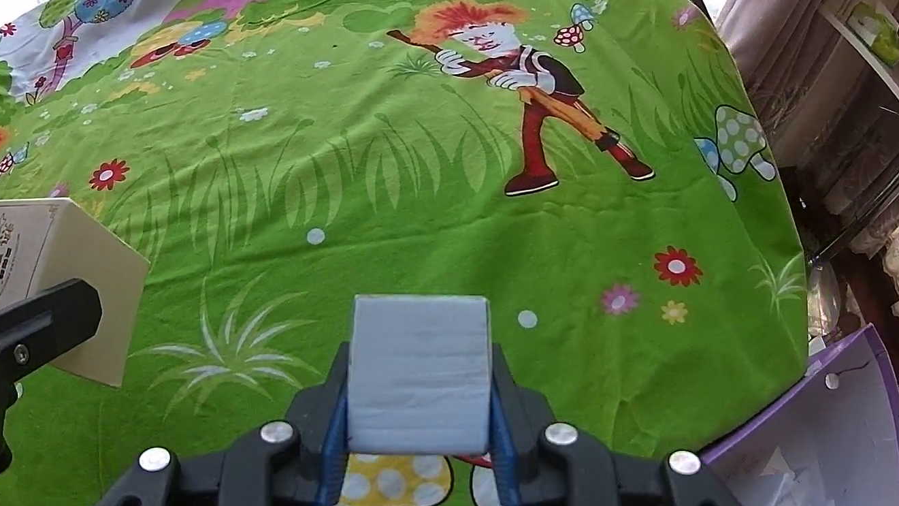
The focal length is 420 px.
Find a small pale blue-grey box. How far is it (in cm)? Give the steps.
Location: (420, 353)
Edges: (348, 373), (491, 376)
Size in the image = √((491 - 348)² + (376 - 373)²) = 143 px
Real size ≈ 3.4 cm
Depth = focal length × real size / size in the image = 420 × 3.4 / 143 = 10.0 cm
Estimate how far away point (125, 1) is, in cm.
38.3
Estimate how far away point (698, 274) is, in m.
0.22
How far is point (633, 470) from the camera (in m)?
0.07
